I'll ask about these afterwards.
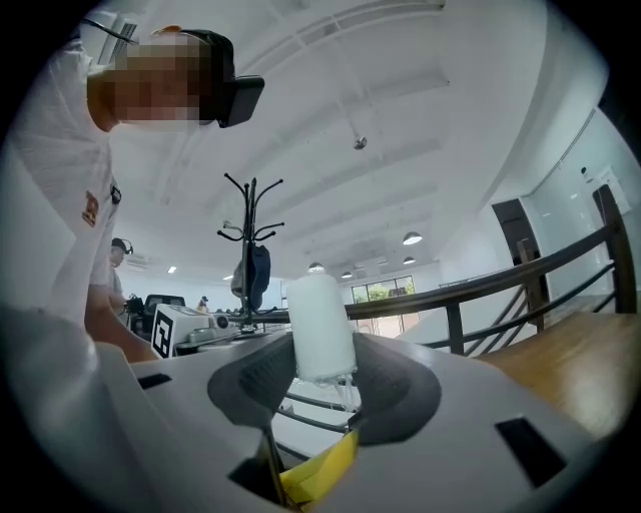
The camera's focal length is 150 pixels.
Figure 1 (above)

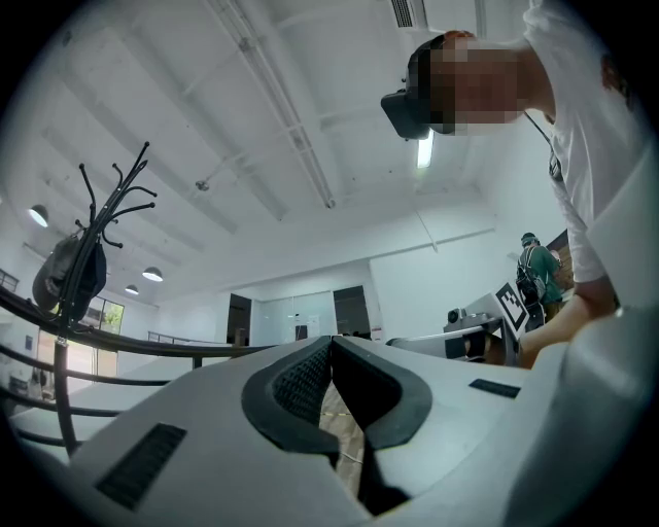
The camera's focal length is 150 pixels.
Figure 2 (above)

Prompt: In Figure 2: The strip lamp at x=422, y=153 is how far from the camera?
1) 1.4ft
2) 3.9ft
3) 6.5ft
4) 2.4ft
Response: 3)

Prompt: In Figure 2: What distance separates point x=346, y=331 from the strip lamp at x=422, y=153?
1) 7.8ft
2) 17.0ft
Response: 2)

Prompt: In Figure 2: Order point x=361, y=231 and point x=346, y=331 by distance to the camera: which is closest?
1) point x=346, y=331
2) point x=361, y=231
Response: 2)

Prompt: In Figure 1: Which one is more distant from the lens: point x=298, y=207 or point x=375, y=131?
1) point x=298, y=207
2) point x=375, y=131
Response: 1)

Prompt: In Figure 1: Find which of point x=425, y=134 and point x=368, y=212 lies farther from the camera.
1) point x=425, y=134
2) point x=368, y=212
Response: 2)

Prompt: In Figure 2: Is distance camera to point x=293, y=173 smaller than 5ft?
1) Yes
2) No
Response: 2)

